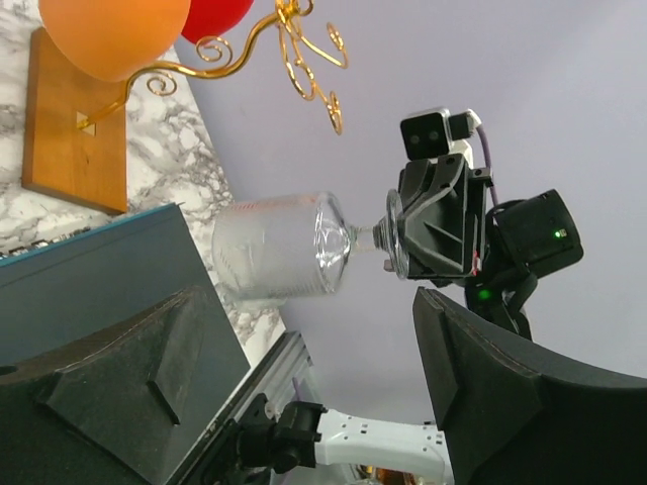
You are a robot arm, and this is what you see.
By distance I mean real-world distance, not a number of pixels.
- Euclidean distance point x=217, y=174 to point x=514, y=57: 0.565 m.
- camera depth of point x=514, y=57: 0.634 m.
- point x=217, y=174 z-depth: 0.786 m.
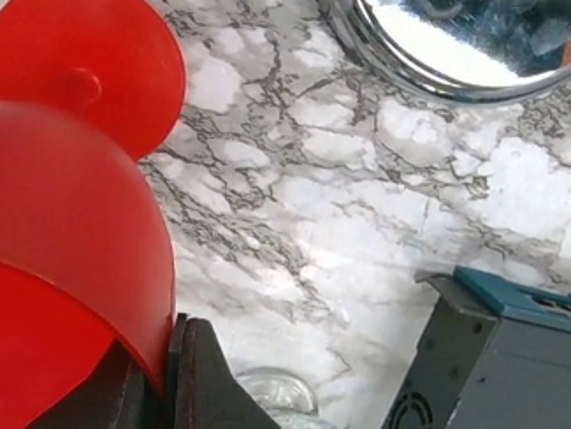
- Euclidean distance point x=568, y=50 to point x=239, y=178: 0.140 m.
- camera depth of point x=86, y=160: 0.136 m.
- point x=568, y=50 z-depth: 0.290 m.
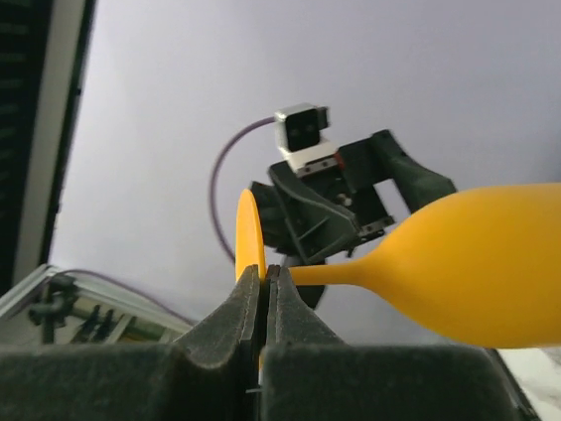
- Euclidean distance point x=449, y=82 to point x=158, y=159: 0.585 m.
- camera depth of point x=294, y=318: 0.089 m.
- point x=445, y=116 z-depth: 0.727 m.
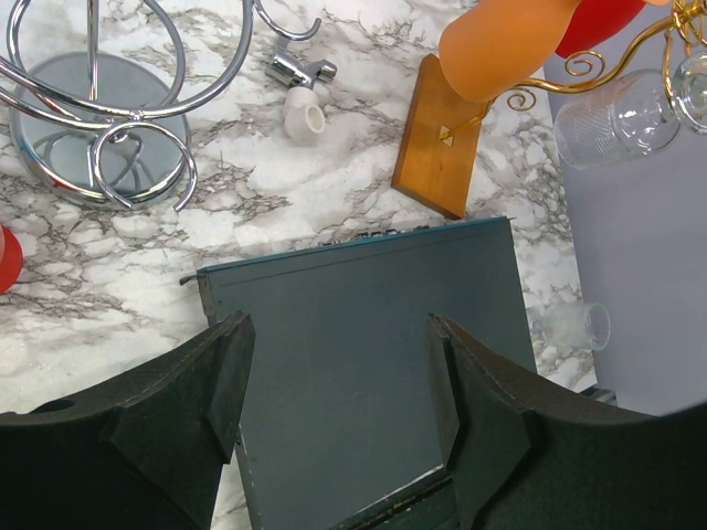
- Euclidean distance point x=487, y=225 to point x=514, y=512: 0.574 m.
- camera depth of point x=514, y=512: 0.072 m.
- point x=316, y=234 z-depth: 0.518 m.
